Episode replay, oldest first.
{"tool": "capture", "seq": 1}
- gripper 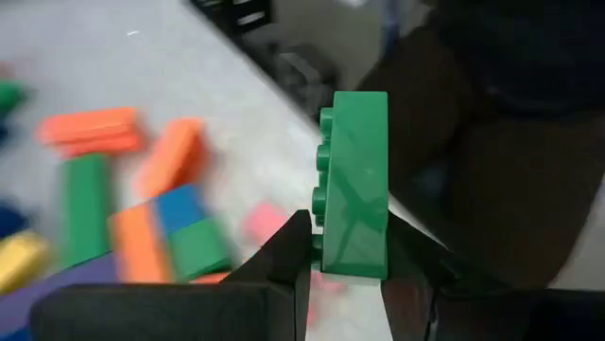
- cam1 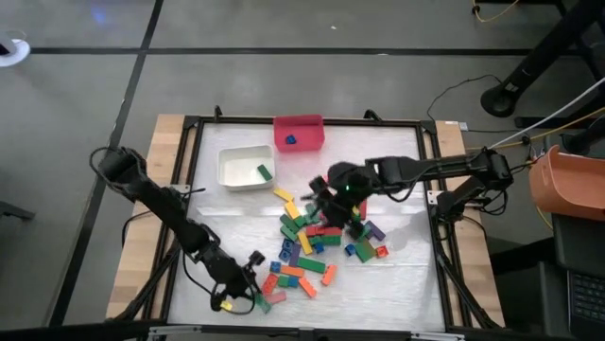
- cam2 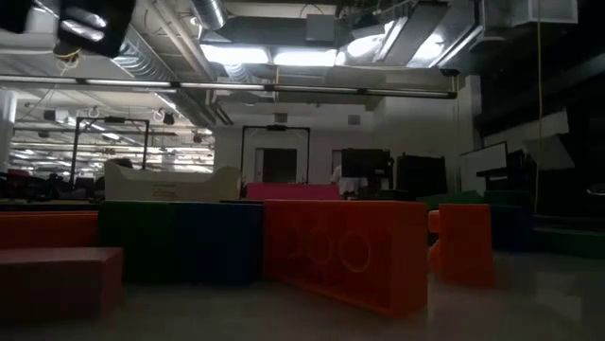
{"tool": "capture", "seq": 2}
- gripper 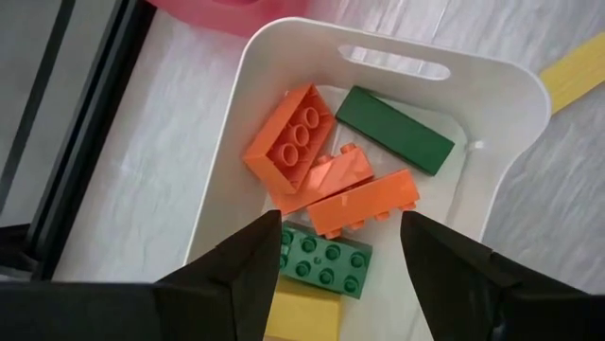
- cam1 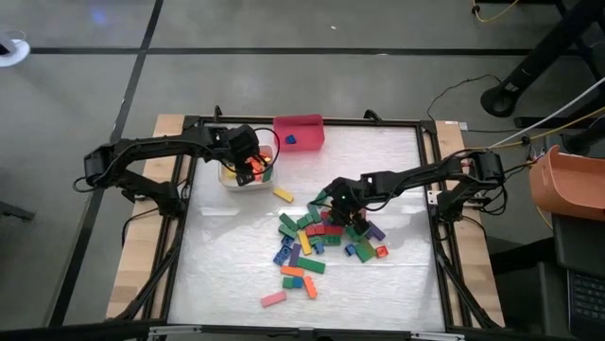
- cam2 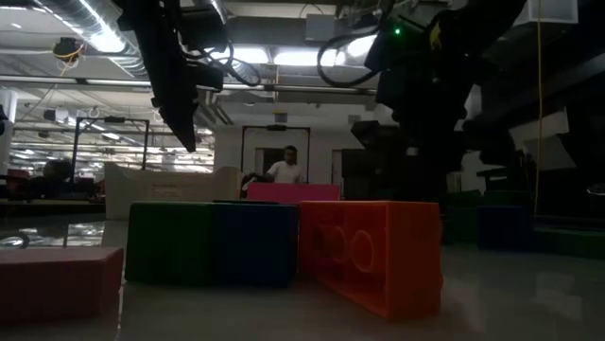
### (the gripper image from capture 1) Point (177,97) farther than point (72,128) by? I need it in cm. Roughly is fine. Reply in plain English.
Approximately 6 cm.

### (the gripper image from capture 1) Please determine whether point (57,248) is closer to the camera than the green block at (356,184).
No

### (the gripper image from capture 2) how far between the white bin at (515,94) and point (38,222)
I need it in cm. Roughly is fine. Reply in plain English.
They're about 35 cm apart.

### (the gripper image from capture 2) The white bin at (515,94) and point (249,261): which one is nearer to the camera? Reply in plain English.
Looks like point (249,261).

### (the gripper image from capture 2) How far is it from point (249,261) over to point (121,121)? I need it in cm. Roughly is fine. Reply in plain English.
Looks like 25 cm.

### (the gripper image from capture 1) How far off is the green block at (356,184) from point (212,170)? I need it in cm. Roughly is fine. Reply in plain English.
About 18 cm apart.

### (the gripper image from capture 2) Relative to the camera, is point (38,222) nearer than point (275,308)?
No

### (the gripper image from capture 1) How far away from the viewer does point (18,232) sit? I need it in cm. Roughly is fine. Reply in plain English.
Estimated at 21 cm.

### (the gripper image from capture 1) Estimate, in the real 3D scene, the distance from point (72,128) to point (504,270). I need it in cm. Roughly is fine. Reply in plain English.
34 cm or so.

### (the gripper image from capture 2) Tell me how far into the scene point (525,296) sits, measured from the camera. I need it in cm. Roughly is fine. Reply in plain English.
About 5 cm.

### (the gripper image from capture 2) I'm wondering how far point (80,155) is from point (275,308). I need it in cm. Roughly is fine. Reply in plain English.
I'd say 21 cm.

